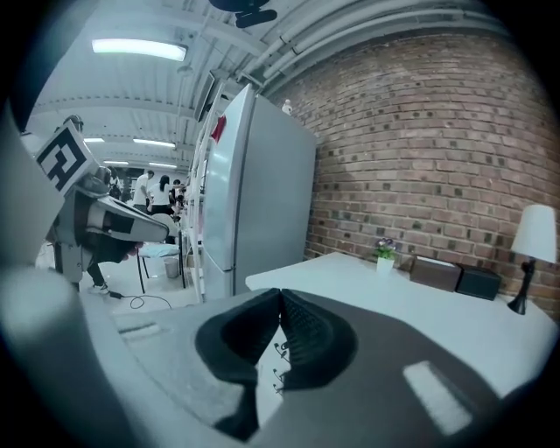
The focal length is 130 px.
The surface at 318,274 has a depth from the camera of 45.9 centimeters.
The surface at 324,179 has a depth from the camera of 85.2 centimeters.
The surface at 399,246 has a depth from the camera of 51.7 centimeters.
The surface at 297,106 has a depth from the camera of 103.0 centimeters.
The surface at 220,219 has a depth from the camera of 53.2 centimeters.
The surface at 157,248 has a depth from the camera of 109.1 centimeters.
